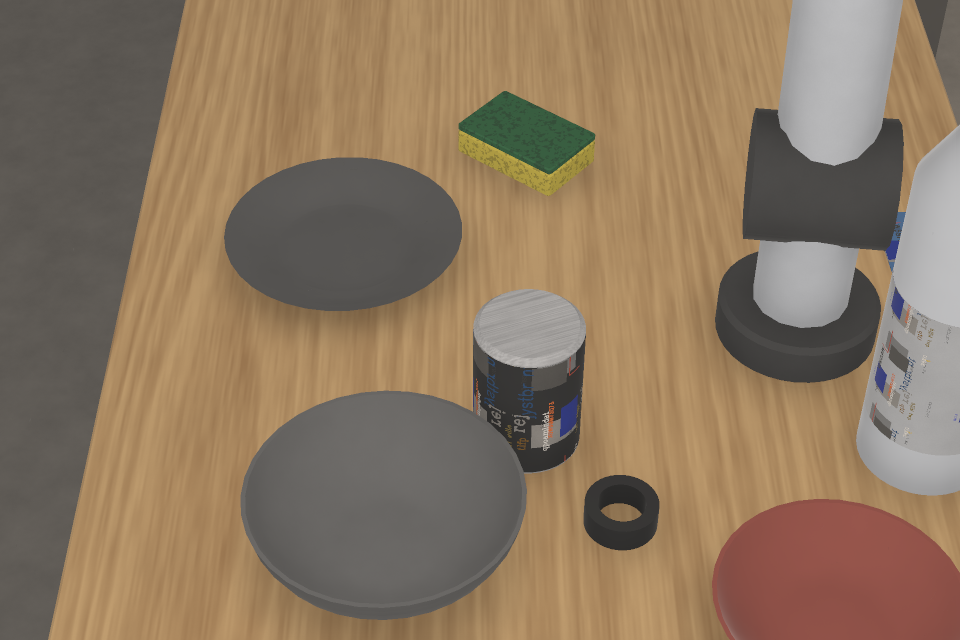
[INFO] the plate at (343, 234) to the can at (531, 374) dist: 12 inches.
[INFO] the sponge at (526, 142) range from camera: 56 inches.
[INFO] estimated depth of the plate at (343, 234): 54 inches.
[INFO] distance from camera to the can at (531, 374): 44 inches.
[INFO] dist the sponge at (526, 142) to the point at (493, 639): 19 inches.
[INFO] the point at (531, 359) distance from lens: 44 inches.
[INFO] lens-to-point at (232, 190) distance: 56 inches.
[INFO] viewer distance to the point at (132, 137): 108 inches.
